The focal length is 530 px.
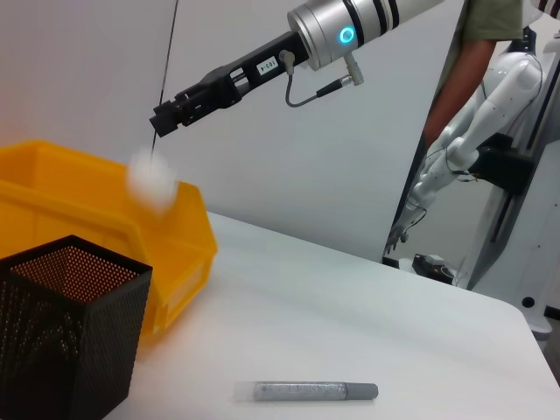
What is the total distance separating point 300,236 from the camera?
0.86m

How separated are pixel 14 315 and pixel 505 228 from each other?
187.7 centimetres

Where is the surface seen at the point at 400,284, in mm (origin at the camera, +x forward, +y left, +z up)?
(742, -175, -101)

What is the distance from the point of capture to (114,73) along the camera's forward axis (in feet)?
2.69

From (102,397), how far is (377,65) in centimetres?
59.5

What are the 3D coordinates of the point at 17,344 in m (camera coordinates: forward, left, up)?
(0.333, 0.159, -0.082)

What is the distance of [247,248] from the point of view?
29.09 inches

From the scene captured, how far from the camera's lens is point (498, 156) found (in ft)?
6.09

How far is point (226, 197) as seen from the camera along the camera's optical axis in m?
0.86

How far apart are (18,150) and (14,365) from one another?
10.50 inches

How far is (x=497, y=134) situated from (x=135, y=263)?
5.794 feet

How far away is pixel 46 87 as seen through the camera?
0.83m

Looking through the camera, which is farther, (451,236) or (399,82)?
(451,236)

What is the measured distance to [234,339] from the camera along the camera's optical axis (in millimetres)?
514

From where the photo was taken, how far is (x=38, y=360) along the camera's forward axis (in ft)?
1.08

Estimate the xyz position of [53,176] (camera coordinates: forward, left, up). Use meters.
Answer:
(0.562, 0.230, 0.037)

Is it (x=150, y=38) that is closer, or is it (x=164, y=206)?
(x=164, y=206)

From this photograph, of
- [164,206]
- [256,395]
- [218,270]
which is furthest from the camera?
[218,270]

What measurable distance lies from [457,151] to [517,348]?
1.26m

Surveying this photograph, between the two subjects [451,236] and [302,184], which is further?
[451,236]

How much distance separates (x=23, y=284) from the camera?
1.051 feet

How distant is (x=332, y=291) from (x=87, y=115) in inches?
18.78

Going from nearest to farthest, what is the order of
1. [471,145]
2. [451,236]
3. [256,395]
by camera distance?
[256,395] < [471,145] < [451,236]
